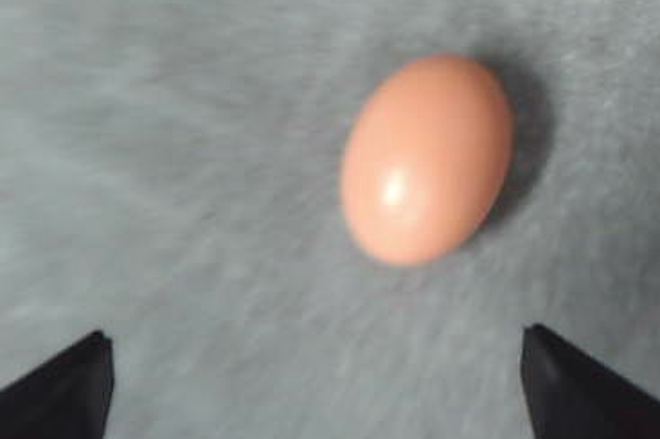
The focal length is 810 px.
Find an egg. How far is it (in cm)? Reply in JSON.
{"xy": [425, 159], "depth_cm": 20.8}
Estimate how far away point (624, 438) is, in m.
0.088
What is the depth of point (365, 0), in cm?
26.6
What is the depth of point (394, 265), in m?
0.241
